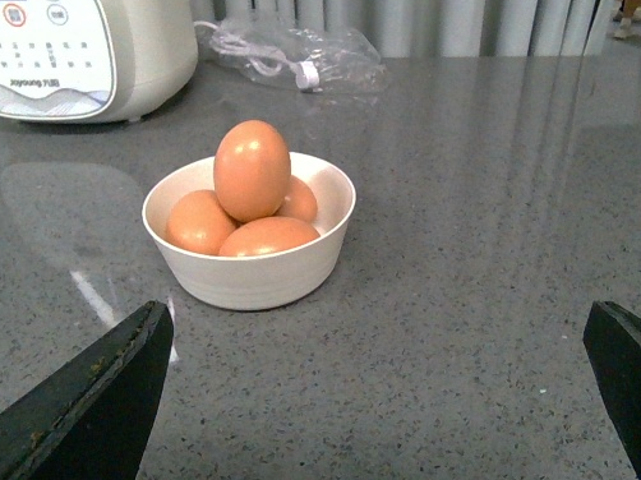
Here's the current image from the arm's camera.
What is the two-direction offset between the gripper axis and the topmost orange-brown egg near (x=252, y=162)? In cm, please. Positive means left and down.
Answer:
4.8, 4.4
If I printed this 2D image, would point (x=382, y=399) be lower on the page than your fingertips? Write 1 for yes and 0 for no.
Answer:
1
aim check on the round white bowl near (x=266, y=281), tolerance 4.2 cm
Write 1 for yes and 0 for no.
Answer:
0
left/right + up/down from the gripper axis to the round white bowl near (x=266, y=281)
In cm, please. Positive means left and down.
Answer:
3.9, 8.9
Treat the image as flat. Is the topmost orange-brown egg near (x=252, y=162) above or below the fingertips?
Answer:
above
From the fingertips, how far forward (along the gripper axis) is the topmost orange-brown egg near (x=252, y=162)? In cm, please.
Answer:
16.2
